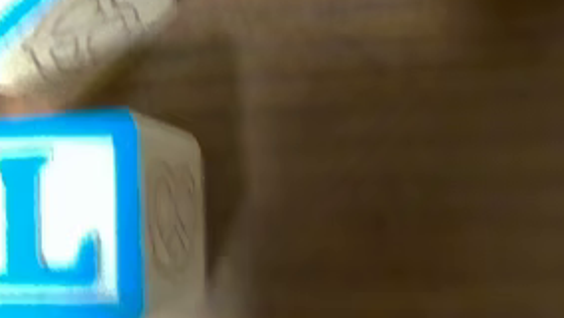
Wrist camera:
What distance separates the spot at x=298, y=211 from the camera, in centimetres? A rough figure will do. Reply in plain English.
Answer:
From the lens, the spot at x=298, y=211 is about 12 centimetres away.
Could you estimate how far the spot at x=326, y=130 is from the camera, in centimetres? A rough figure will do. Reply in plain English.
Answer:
Seen from the camera, the spot at x=326, y=130 lies at a depth of 12 centimetres.
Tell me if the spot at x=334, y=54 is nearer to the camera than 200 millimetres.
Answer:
yes
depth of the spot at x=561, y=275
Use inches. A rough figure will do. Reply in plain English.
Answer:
In camera coordinates, the spot at x=561, y=275 has a depth of 4 inches.
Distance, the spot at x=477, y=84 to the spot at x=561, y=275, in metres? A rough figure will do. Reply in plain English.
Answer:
The spot at x=561, y=275 lies at a distance from the spot at x=477, y=84 of about 0.04 metres.
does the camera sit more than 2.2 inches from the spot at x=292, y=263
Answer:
yes
